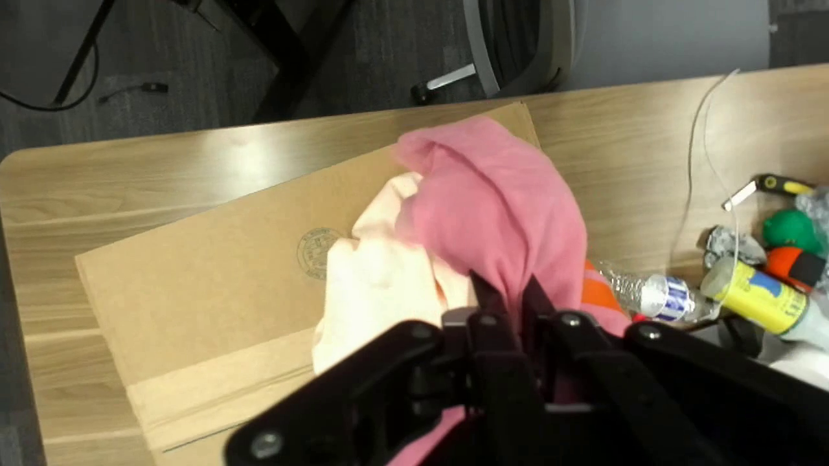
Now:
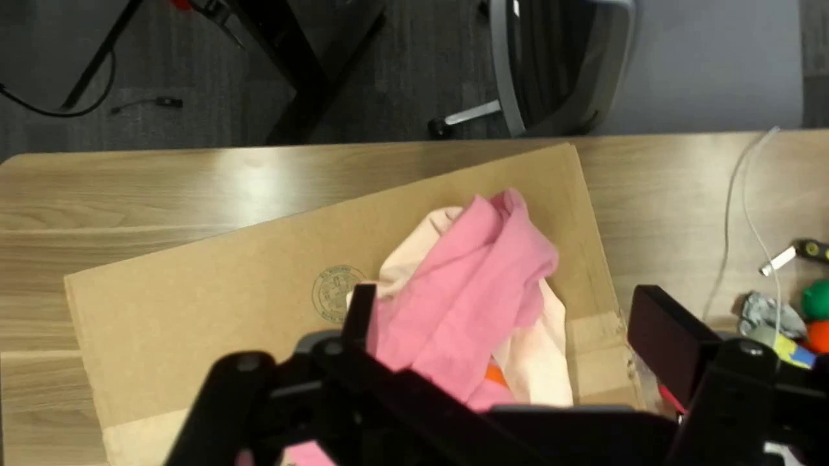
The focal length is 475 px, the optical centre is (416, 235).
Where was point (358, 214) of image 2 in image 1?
[332, 181]
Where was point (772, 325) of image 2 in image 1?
[733, 255]
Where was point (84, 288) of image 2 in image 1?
[94, 266]
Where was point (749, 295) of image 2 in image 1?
[712, 229]
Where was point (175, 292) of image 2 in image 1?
[174, 263]
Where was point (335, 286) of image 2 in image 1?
[316, 246]
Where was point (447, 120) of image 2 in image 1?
[429, 85]
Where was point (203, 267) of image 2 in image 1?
[197, 239]
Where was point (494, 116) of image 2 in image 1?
[474, 78]
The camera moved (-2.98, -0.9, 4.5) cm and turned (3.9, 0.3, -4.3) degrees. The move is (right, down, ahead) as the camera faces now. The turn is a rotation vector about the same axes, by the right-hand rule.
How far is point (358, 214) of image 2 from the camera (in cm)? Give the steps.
Match in image 1: (332, 181)
Lens distortion: small
Corrected for the turn = (332, 181) rotated by (-3.9, -0.3, 4.3) degrees = (333, 207)
Parallax in x = 333 − 358 = -25 px
Pixels from centre = 333 − 416 = -83 px
Depth = (focal length × move right − pixels from centre × move ahead) ÷ parallax = (475 × (-2.98) − (-83) × 4.5) ÷ (-25) = (-1415.5 − (-373.5)) ÷ (-25) = -1042 ÷ (-25) = 41.7 cm
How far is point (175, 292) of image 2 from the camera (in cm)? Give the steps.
Match in image 1: (174, 263)
Lens distortion: small
Corrected for the turn = (174, 263) rotated by (-3.9, -0.3, 4.3) degrees = (167, 277)
Parallax in y = 277 − 292 = -15 px
Pixels from centre = 277 − 235 = 42 px
Depth = (focal length × move down − pixels from centre × move ahead) ÷ parallax = (475 × (-0.9) − 42 × 4.5) ÷ (-15) = (-427.5 − 189) ÷ (-15) = -616.5 ÷ (-15) = 41.1 cm
